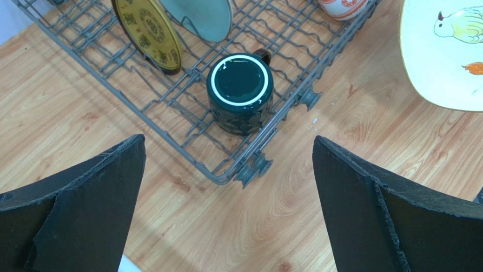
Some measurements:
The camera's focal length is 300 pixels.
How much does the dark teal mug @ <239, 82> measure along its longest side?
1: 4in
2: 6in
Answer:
1
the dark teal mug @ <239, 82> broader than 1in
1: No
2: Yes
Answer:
2
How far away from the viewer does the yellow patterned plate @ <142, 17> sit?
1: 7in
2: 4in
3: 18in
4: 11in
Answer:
3
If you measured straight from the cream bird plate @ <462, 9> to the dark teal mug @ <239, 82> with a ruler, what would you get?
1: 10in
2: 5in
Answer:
1
